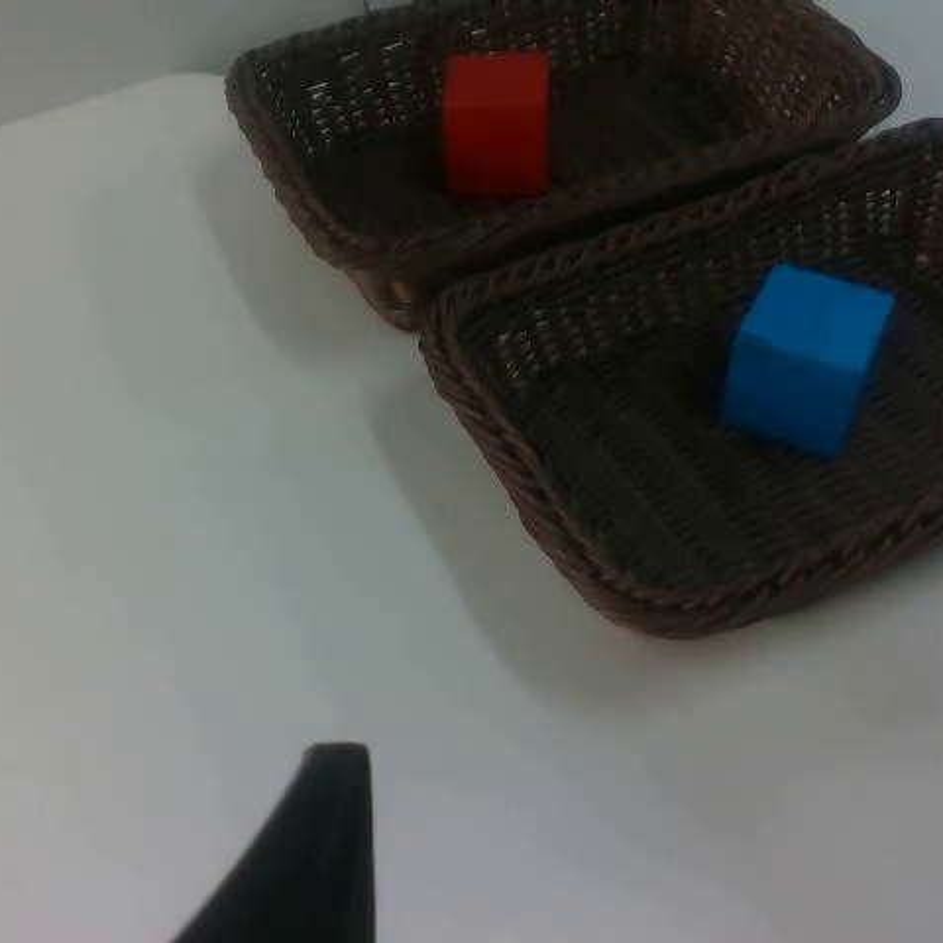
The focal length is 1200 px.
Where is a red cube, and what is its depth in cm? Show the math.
Pixel: (499, 124)
Opposite edges: (496, 54), (496, 197)
Size in the image = 197 - 54 = 143 px
Physical size ≈ 6.8 cm
Distance from the camera = focal length × physical size / size in the image = 1200 × 6.8 / 143 = 57.1 cm
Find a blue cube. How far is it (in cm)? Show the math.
Pixel: (806, 360)
Opposite edges: (774, 439), (830, 278)
Size in the image = √((830 - 774)² + (439 - 278)²) = 170 px
Physical size ≈ 6.8 cm
Distance from the camera = focal length × physical size / size in the image = 1200 × 6.8 / 170 = 48.0 cm
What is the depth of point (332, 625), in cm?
47.4
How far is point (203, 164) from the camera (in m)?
0.68
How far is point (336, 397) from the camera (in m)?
0.56
